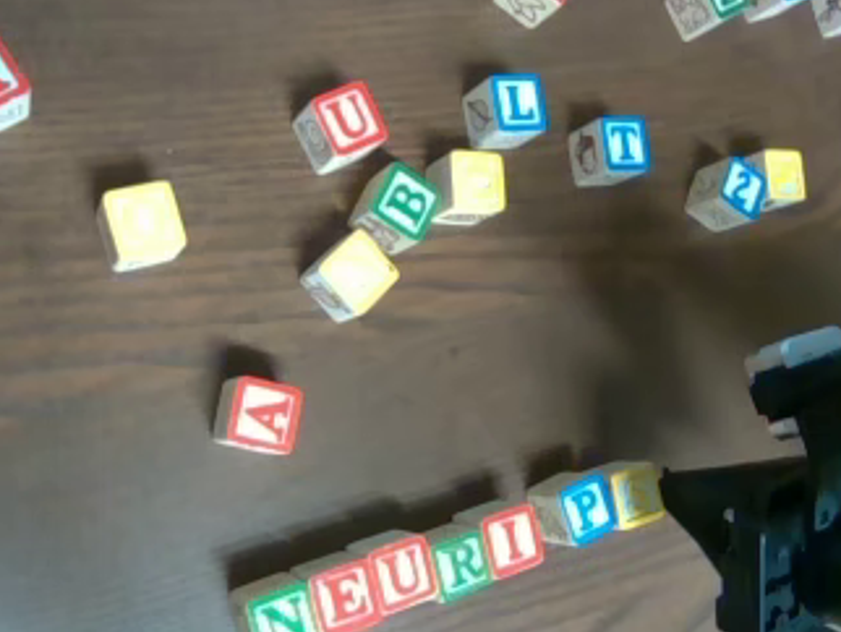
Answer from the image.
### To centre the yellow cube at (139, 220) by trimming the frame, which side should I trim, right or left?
Right

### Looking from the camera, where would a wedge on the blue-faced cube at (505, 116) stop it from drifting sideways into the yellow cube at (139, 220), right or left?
Left

